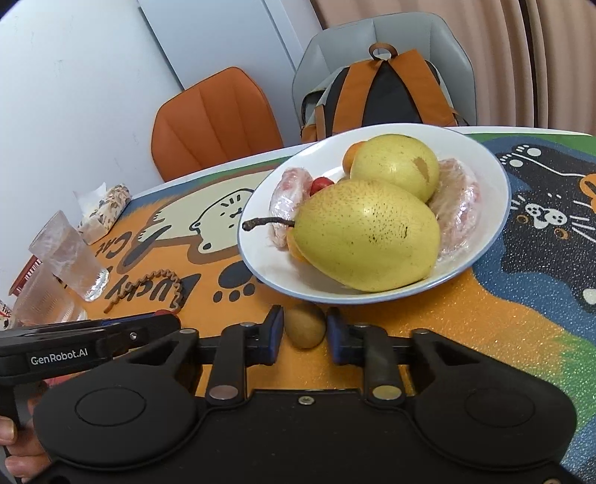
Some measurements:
Is the surface at x=383, y=383 or is the surface at x=361, y=63 the farther one from the camera?
=> The surface at x=361, y=63 is deeper.
Is the surface at x=144, y=51 or is the surface at x=176, y=323 the farther one from the camera?
=> The surface at x=144, y=51 is deeper.
Is the surface at x=317, y=378 or is the surface at x=386, y=203 the farther one from the camera?
=> The surface at x=317, y=378 is deeper.
i need the depth for the surface at x=313, y=289
=> 0.153 meters from the camera.
Let me check the distance from the surface at x=176, y=323 to the surface at x=383, y=383.
=> Looks like 0.163 meters.
